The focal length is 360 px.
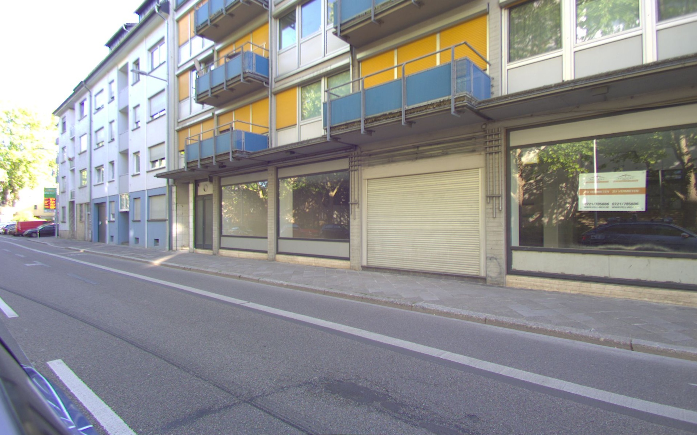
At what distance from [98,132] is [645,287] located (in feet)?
110

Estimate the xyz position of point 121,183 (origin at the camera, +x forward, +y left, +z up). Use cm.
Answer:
(2432, 1491, 211)

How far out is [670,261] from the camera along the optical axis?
610 centimetres

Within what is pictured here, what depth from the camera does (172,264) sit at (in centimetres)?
1395

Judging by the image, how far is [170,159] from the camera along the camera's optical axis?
61.8ft

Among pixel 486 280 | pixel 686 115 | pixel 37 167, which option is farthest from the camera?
pixel 37 167

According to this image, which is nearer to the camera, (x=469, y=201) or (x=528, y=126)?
(x=528, y=126)

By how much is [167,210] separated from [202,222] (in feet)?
9.75

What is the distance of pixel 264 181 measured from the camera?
1362cm

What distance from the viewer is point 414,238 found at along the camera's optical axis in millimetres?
9387

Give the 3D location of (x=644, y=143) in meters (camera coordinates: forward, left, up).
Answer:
(7.40, -6.16, 1.45)

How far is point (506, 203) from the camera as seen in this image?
7.78 m

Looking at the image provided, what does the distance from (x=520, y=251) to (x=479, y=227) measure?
99 cm

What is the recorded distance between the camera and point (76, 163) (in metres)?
32.1

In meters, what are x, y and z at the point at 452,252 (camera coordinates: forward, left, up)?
(8.63, -2.61, -0.85)

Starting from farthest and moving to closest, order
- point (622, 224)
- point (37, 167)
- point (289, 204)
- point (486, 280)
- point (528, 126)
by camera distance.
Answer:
point (37, 167), point (622, 224), point (289, 204), point (486, 280), point (528, 126)

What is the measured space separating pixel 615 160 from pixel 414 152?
23.9 ft

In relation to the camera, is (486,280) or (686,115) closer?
(686,115)

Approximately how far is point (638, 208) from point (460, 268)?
11.6 feet

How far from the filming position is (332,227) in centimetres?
2119

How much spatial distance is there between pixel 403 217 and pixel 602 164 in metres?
8.07

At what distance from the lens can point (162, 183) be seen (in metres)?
19.5

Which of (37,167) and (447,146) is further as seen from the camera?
(37,167)
